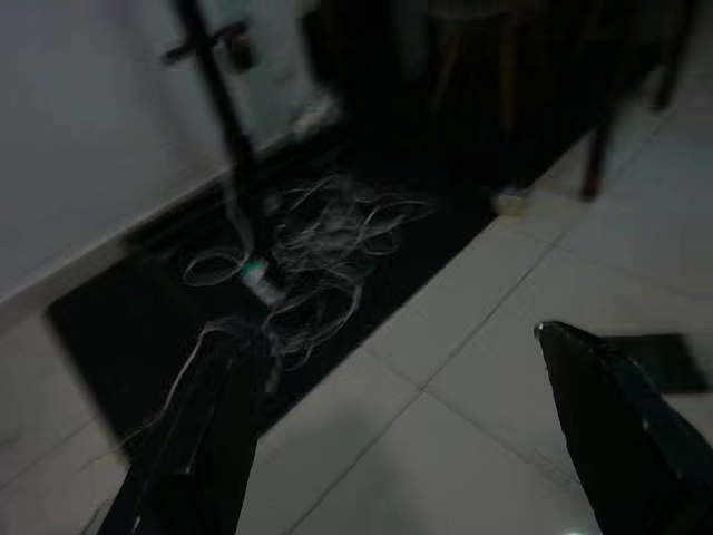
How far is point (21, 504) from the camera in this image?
91.3 centimetres

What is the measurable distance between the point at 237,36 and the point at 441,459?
114.0cm

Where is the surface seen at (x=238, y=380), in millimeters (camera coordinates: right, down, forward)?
(-24, 22, 89)

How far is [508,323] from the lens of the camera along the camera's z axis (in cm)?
101.6

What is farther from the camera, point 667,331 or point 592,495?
point 667,331

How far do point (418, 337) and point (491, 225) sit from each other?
1.348 ft

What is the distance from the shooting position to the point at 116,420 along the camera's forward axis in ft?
3.338

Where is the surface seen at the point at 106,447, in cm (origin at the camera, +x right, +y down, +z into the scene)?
(-54.8, 38.0, 97.6)

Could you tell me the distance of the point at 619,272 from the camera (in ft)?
3.453

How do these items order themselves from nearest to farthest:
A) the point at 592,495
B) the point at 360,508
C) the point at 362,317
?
the point at 592,495, the point at 360,508, the point at 362,317

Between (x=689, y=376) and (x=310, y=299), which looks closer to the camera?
(x=689, y=376)

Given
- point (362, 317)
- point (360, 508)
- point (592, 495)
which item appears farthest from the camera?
point (362, 317)

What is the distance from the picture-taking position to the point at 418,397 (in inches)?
37.06

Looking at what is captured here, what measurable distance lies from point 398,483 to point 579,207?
2.828ft

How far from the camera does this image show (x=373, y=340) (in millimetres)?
1057

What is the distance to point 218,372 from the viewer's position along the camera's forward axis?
0.084 m

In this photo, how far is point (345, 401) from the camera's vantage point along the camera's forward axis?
96.5 centimetres

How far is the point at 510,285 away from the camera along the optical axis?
1.087m

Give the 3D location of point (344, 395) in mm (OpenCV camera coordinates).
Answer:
(-35, 267, 976)

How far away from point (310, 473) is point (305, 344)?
0.296 metres

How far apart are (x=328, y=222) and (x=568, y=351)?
1.294 m

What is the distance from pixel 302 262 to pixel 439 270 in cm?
37.8
